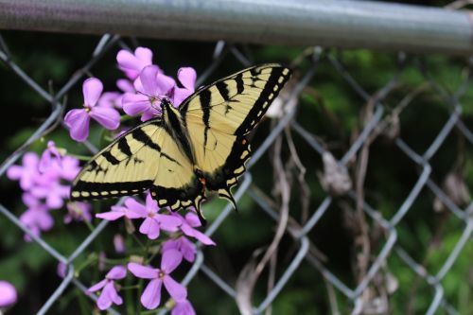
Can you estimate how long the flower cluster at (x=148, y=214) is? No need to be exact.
about 91mm

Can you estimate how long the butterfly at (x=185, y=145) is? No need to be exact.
about 89mm

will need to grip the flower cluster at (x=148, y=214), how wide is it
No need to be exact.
about 60mm

